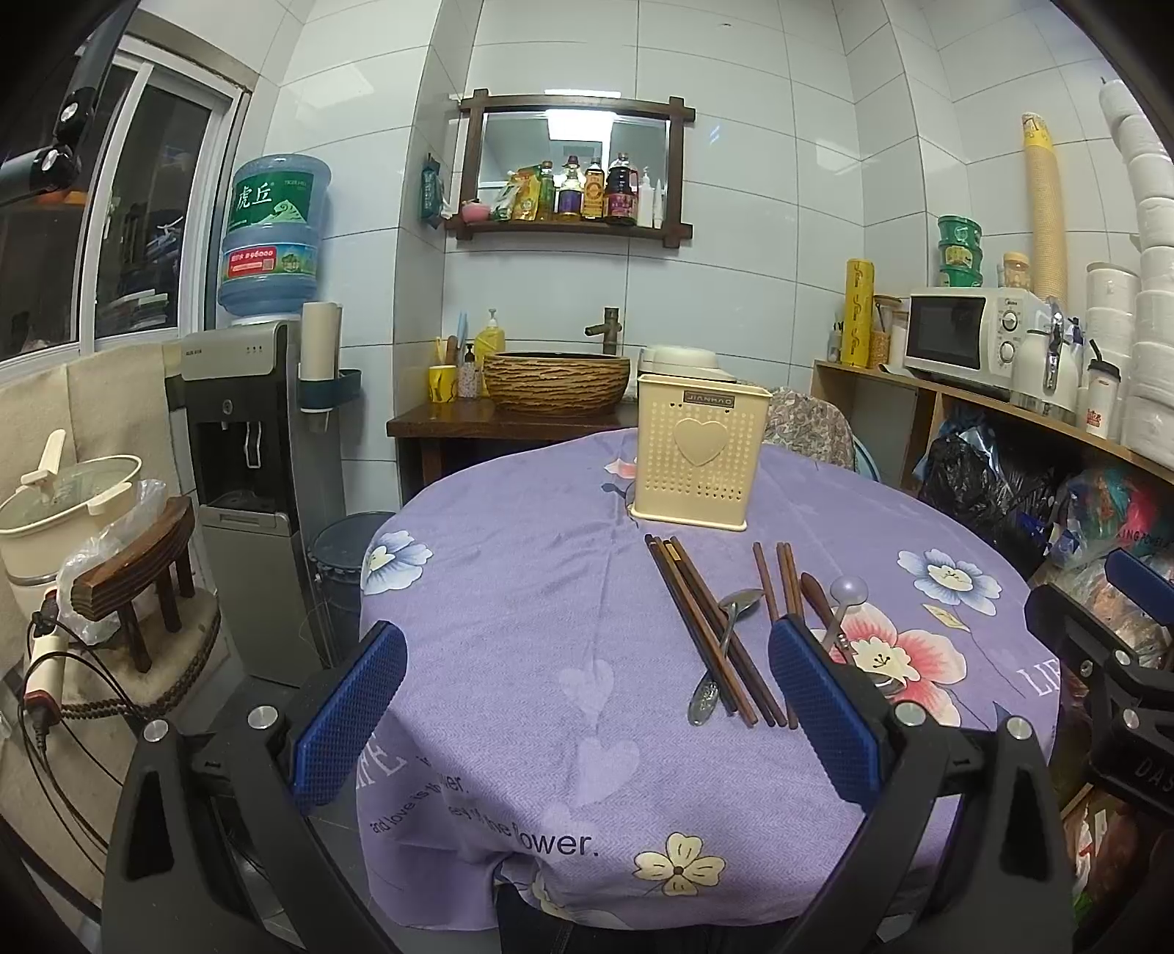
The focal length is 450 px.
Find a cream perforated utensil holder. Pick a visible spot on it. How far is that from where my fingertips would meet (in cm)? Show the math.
Where the fingertips would meet: pixel (587, 610), depth ≈ 13.1 cm
Cream perforated utensil holder: pixel (698, 439), depth ≈ 45.5 cm
Ahead = object depth - fingertip depth = 45.5 - 13.1 = 32.4 cm
Right of the fingertips ≈ 11.5 cm
Down from the fingertips ≈ -9.1 cm
Total distance = √(ahead² + right² + down²) = √(32.4² + 11.5² + (-9.1)²) = 35.6 cm
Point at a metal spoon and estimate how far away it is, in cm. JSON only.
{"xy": [743, 601], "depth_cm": 32.8}
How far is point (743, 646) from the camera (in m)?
0.29
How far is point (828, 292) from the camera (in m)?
1.32
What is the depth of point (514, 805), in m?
0.17
